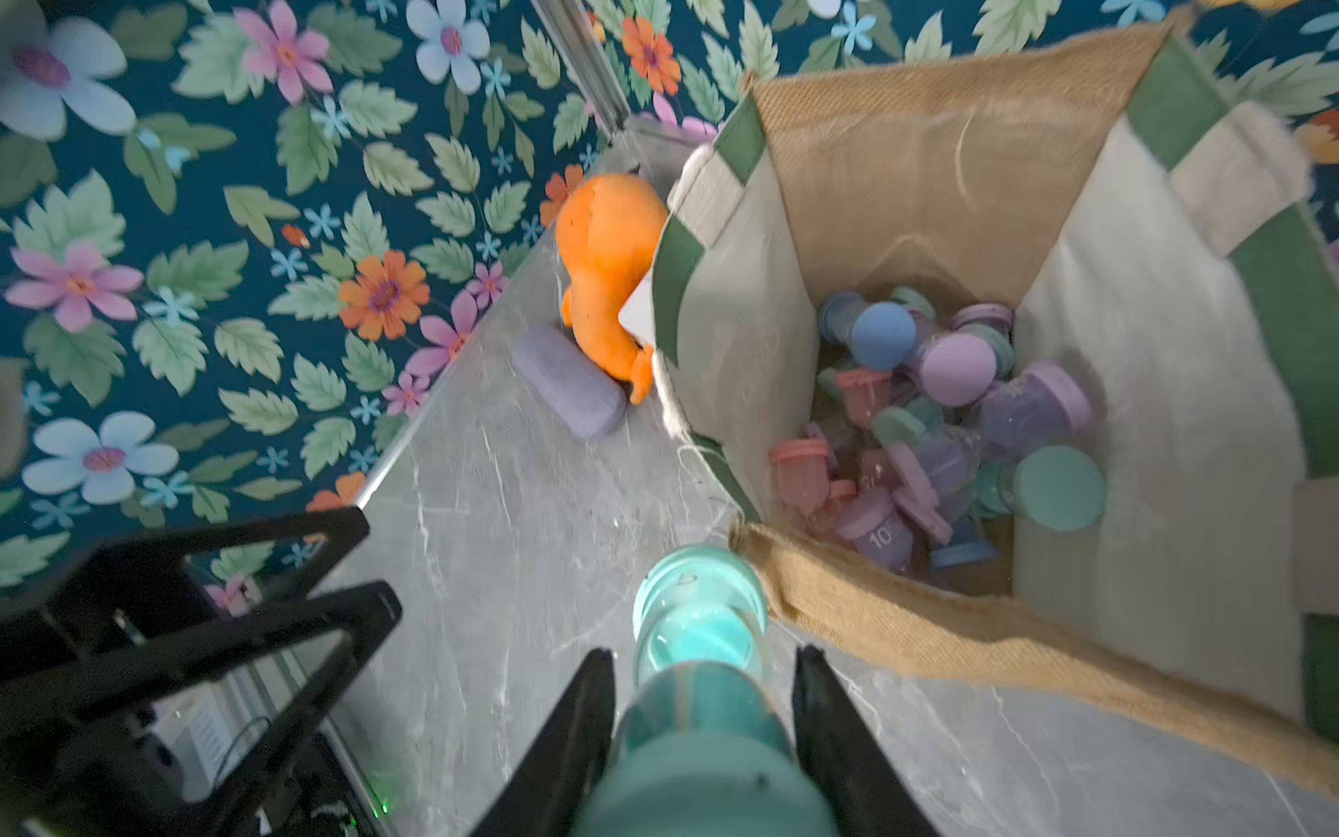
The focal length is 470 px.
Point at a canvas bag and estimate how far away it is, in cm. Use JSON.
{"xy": [1062, 181], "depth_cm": 24.0}
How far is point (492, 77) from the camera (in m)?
0.546
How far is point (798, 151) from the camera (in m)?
0.246
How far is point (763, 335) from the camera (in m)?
0.291
